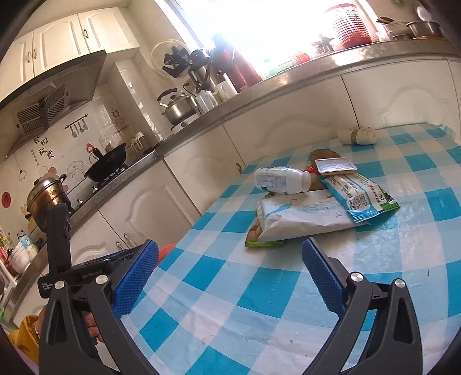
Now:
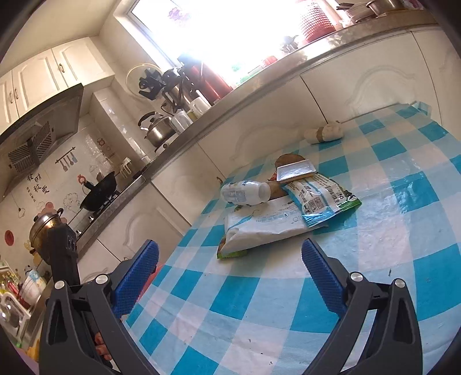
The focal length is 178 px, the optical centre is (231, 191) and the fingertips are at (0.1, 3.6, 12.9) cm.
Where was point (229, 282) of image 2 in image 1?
[261, 275]
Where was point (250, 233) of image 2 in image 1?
[295, 221]
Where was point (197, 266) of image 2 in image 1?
[218, 252]
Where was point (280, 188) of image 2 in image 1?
[319, 181]
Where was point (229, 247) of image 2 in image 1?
[269, 235]
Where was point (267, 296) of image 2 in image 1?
[311, 292]
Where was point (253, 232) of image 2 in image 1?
[298, 222]
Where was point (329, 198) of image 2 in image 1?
[372, 197]
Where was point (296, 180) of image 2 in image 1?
[337, 175]
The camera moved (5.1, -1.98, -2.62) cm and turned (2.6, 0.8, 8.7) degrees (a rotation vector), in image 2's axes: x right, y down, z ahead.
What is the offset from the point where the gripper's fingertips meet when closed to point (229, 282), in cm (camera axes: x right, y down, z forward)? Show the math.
Match in image 1: (261, 275)
Lens distortion: too large to triangulate
Estimated depth ≈ 21.2 cm
Right of the camera ≈ -0.3 cm
Down from the camera ≈ 12.0 cm
From the fingertips = (right, down, depth) - fingertips = (-0.3, 12.0, 21.2) - (0.1, 3.6, 12.9) = (-0.4, 8.4, 8.3) cm
Between the fingers? no
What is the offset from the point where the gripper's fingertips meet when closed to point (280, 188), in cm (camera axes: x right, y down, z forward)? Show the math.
Match in image 1: (319, 181)
Lens distortion: too large to triangulate
Estimated depth ≈ 28.3 cm
Right of the camera ≈ 8.0 cm
Down from the camera ≈ -0.4 cm
From the fingertips = (right, down, depth) - fingertips = (8.0, -0.4, 28.3) - (0.1, 3.6, 12.9) = (7.9, -4.0, 15.4) cm
Between the fingers? no
